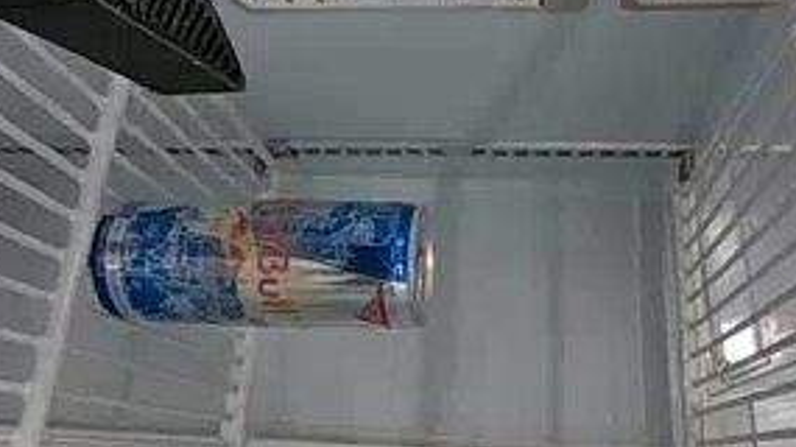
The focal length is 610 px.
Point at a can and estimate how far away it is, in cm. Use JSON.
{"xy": [333, 264], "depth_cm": 23.1}
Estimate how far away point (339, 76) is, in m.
0.334
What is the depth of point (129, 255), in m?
0.237
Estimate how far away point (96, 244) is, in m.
0.240
